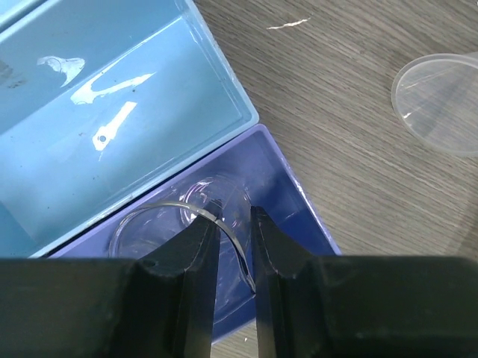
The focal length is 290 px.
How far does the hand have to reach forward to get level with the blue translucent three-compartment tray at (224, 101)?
Around 0.064 metres to go.

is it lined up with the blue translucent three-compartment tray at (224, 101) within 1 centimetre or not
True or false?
False.

